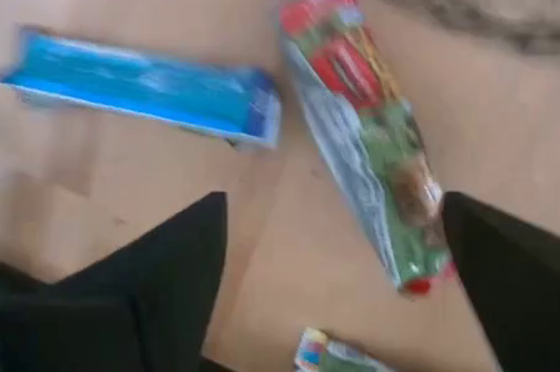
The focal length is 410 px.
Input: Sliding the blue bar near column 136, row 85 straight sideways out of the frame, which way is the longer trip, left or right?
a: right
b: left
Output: a
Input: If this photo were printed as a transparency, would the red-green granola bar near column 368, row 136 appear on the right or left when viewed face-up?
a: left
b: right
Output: b
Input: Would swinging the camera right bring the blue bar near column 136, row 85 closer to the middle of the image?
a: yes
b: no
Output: b
